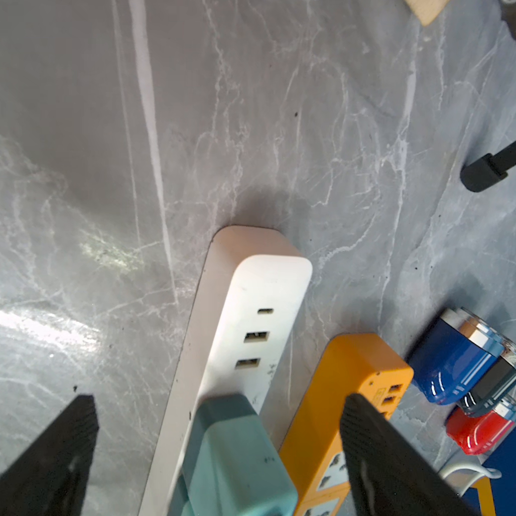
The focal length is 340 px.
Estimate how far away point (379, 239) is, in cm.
19.8
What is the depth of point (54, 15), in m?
0.099
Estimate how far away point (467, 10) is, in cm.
15.9
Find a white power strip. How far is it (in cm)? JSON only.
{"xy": [257, 273], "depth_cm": 13.6}
